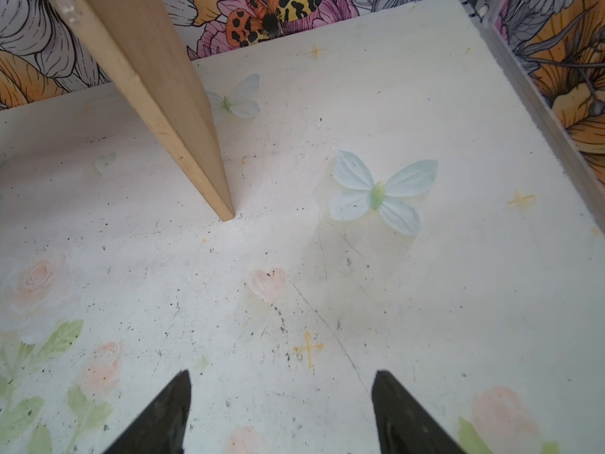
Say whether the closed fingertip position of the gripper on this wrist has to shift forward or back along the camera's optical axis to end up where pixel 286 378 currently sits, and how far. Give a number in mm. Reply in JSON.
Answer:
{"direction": "forward", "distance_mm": 114}

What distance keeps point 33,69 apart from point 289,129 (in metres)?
0.48

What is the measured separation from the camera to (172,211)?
0.29 m

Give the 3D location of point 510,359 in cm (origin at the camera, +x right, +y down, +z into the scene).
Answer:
(15.3, 9.3, 19.8)

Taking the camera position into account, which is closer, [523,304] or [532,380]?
[532,380]

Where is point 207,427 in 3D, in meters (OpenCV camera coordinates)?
(-0.079, 0.154, 0.195)

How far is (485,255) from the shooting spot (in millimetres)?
232

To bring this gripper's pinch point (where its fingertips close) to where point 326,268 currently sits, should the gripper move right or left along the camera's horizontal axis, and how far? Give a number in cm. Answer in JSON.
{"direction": "right", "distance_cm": 3.0}

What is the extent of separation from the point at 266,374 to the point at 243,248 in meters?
0.11

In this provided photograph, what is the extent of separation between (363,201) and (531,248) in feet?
0.47

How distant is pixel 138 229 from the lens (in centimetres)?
28.4

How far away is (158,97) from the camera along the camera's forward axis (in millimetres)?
159

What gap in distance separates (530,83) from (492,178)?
20.4 centimetres

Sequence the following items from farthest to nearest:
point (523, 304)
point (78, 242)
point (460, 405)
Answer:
point (78, 242) > point (523, 304) > point (460, 405)

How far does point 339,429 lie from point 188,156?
0.23 meters

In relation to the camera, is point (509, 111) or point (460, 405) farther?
point (509, 111)

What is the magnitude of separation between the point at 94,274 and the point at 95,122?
249 mm

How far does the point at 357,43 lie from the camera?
0.37 m

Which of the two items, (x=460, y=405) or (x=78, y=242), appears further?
(x=78, y=242)

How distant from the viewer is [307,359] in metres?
0.21

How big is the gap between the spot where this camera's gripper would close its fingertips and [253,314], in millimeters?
145

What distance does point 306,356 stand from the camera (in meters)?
0.21

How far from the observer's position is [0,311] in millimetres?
258

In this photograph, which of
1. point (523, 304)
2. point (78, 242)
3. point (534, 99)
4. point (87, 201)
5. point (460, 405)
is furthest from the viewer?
point (534, 99)

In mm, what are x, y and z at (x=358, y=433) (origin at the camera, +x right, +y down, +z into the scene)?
(41, 144, 186)

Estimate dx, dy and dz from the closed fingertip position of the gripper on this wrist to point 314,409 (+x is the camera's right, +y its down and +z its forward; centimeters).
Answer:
(1.7, 7.9, 10.3)

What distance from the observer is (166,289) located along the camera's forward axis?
24.9cm
